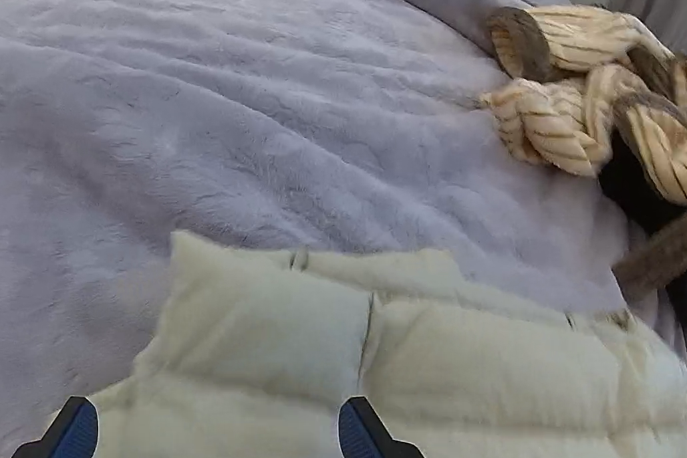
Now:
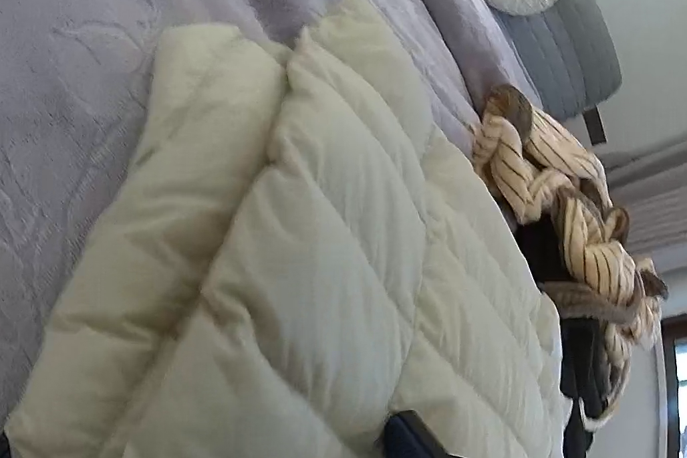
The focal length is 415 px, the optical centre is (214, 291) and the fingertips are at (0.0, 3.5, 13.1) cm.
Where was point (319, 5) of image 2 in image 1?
[210, 179]
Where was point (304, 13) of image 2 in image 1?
[191, 214]
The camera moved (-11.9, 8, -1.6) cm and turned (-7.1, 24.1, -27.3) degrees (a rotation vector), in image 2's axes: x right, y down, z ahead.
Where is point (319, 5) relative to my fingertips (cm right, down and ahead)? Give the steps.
In image 1: (210, 179)
Lens distortion: too large to triangulate
Depth by eye ≈ 21.4 cm
Right of the camera ≈ 6.8 cm
Down from the camera ≈ -18.5 cm
Offset = (right, down, depth) − fingertips = (6.8, -18.5, 21.4) − (0.0, 3.5, 13.1) = (6.8, -22.0, 8.3) cm
Between the fingers? no
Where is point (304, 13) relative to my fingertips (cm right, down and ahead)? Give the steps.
In image 1: (191, 214)
Lens distortion: too large to triangulate
Depth by eye ≈ 20.4 cm
Right of the camera ≈ 5.4 cm
Down from the camera ≈ -16.8 cm
Offset = (right, down, depth) − fingertips = (5.4, -16.8, 20.4) − (0.0, 3.5, 13.1) = (5.4, -20.3, 7.3) cm
Between the fingers? no
